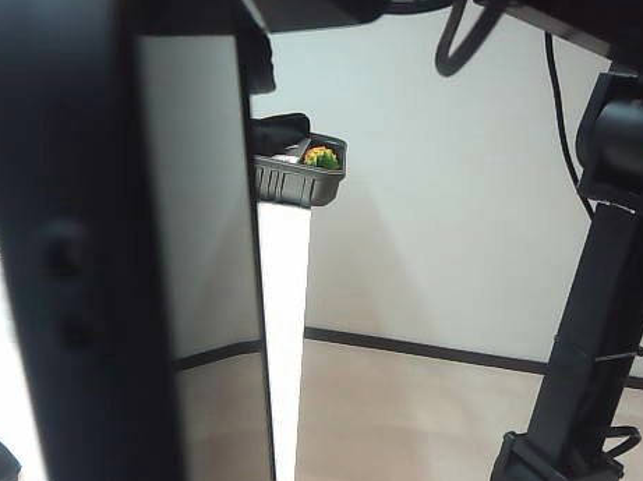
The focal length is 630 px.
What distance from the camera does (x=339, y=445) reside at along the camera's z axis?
183.6 cm

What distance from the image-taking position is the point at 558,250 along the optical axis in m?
2.274

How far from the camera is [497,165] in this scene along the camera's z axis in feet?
7.173

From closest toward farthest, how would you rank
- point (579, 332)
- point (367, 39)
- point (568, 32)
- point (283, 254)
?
point (568, 32), point (579, 332), point (283, 254), point (367, 39)

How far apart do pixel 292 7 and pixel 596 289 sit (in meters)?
0.335

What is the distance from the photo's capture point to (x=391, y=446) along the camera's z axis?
1.870m

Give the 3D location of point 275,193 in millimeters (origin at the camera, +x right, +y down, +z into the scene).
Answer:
(-106, -109, 1456)

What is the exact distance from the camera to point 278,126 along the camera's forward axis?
1.676m

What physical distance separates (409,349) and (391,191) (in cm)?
61.7

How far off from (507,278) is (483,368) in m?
0.386

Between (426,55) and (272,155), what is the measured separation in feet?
2.499

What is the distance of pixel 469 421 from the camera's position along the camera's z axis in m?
2.071

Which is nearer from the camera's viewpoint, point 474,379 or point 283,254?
point 283,254

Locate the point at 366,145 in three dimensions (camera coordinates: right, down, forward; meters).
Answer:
(0.152, -0.324, 2.186)

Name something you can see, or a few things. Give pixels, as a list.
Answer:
- phone (76,280)

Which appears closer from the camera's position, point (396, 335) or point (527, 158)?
point (527, 158)

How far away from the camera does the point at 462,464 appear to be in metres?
1.847

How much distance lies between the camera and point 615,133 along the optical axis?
38.6 cm
